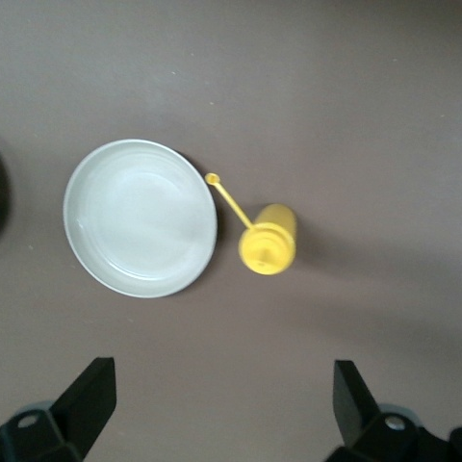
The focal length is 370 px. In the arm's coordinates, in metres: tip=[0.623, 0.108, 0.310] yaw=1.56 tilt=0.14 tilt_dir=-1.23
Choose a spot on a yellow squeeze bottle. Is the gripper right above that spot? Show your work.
Yellow squeeze bottle: pixel (268, 238)
Where the gripper would land: (263, 270)
Gap right in the image ≈ 0.004 m
Gap up in the image ≈ 0.029 m
Image right, in the arm's axes = (cos(yaw), sin(yaw)) = (cos(1.56), sin(1.56)) = (0.011, 1.000)
Image up, in the arm's axes = (-sin(yaw), cos(yaw)) = (-1.000, 0.011)
Move = gap right · image right + gap up · image up = 0.004 · (0.011, 1.000) + 0.029 · (-1.000, 0.011) = (-0.029, 0.004) m
Target = tip + move = (0.623, 0.108) + (-0.029, 0.004) = (0.594, 0.112) m
Distance to move = √((-0.029)² + 0.004²) = 0.029 m
Lined up (within 0.02 m)? 0.029 ≥ 0.02, so no
